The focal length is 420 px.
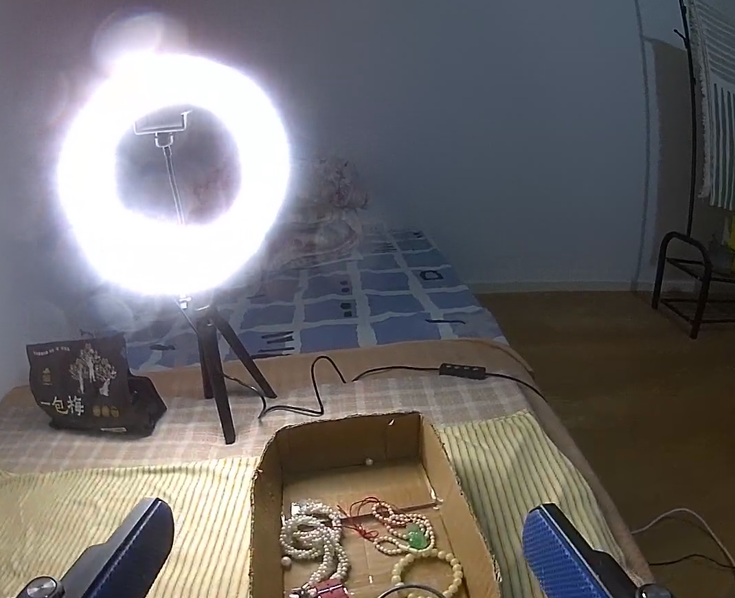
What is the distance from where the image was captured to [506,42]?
1515 millimetres

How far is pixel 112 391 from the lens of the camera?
50.5 centimetres

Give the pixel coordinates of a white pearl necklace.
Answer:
(316, 539)

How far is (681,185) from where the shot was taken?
5.550ft

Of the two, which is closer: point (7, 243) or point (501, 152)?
point (7, 243)

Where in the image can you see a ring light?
[174,174]

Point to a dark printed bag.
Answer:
[88,391]

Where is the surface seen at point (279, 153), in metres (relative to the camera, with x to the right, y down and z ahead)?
(-0.095, -0.166, 0.450)

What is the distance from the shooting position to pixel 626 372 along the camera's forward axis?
120.1 cm

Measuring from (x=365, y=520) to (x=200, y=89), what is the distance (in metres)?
0.485

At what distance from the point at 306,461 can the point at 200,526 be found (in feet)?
0.451

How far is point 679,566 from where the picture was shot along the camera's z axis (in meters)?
0.523

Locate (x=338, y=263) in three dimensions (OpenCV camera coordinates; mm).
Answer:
(-86, -109, 1298)

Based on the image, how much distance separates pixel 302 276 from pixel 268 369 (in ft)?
1.817

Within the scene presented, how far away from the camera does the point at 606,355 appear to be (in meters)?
1.315

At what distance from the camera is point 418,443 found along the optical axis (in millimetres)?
442

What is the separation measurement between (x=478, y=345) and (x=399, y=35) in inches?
55.97

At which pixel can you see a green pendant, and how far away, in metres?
(415, 537), 0.334 metres

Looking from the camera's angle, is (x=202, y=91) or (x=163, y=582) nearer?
(x=163, y=582)

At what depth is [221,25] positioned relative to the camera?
144.5cm

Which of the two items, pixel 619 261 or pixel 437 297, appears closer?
pixel 437 297

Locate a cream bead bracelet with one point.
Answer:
[428, 577]
